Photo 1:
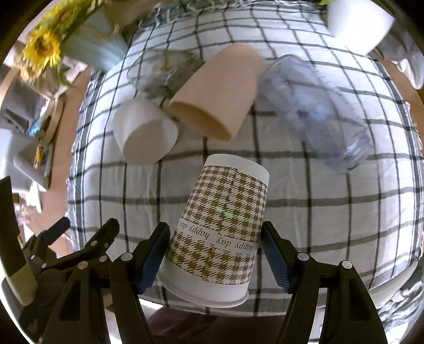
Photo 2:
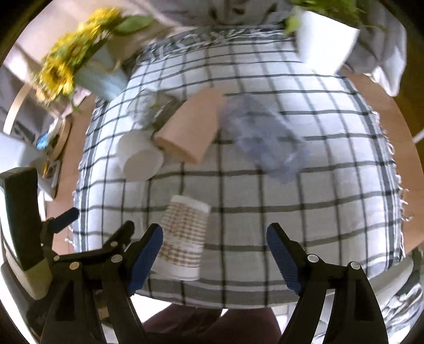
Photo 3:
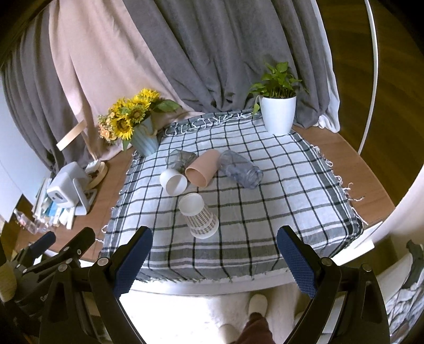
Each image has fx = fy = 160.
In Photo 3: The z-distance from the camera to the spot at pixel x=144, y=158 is 669 mm.
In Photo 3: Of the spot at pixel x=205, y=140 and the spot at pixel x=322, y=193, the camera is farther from the spot at pixel x=205, y=140.
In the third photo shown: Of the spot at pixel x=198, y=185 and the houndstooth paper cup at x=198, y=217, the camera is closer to the houndstooth paper cup at x=198, y=217.
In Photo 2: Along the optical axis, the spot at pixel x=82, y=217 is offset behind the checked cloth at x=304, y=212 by 81 mm.
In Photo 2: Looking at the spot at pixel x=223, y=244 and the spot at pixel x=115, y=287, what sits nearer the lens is the spot at pixel x=115, y=287.
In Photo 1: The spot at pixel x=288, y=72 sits 116 mm from the camera.
